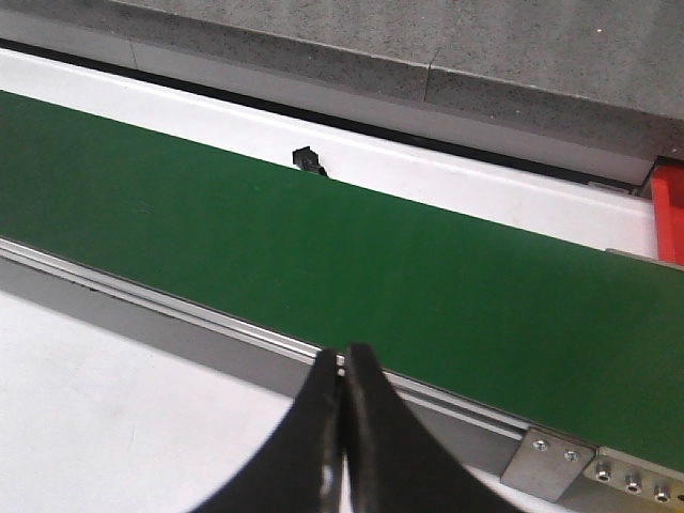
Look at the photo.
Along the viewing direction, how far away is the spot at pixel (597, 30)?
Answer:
57.1 centimetres
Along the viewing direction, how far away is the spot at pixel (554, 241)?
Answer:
37.1 centimetres
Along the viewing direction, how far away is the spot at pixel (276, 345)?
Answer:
31.6 centimetres
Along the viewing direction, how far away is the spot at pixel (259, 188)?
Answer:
40.2 centimetres
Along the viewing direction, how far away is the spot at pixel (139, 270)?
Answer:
34.0 centimetres
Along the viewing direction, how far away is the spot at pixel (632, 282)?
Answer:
34.6 centimetres
